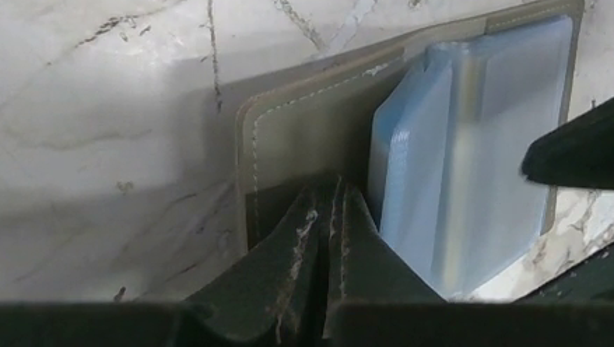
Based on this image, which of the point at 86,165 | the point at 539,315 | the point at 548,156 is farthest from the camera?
the point at 548,156

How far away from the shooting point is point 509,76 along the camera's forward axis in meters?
0.20

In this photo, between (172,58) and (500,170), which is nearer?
(172,58)

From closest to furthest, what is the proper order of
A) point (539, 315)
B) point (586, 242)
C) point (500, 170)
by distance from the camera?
point (539, 315)
point (500, 170)
point (586, 242)

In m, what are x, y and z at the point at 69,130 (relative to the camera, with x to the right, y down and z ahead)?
(-0.047, -0.009, 0.126)

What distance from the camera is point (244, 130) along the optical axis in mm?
146

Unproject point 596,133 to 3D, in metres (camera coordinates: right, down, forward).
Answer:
(0.079, -0.011, 0.159)

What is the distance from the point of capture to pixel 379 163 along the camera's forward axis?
6.31 inches

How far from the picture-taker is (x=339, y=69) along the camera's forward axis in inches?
6.30

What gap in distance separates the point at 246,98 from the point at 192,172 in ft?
0.07

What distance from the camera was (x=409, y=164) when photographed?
16.4cm

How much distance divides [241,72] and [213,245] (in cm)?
4.6

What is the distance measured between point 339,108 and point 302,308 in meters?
0.09

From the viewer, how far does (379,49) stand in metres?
0.17

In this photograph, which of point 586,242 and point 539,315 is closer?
point 539,315

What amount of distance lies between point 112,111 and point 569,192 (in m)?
0.23

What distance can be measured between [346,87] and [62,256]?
0.259 ft

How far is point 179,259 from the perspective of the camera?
156 mm

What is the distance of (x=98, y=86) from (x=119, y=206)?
1.13 inches

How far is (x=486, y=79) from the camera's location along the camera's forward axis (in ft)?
0.62

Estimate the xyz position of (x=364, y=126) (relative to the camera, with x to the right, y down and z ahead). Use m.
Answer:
(0.016, -0.013, 0.170)

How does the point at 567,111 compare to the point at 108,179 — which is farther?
the point at 567,111

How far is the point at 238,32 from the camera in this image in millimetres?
140
